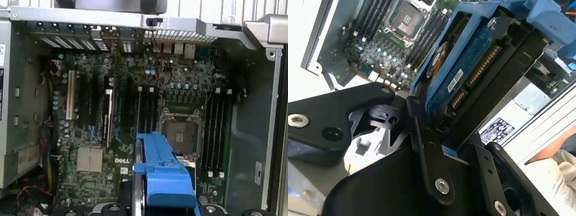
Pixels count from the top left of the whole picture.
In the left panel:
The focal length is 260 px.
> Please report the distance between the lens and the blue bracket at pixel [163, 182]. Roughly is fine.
Close to 4 in.
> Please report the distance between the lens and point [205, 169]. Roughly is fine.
Close to 18 in.
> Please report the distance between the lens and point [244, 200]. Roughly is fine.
Close to 15 in.
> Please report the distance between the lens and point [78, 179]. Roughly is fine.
Close to 18 in.
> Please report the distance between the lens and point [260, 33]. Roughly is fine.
Close to 12 in.
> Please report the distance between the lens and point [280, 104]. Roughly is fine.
Close to 13 in.
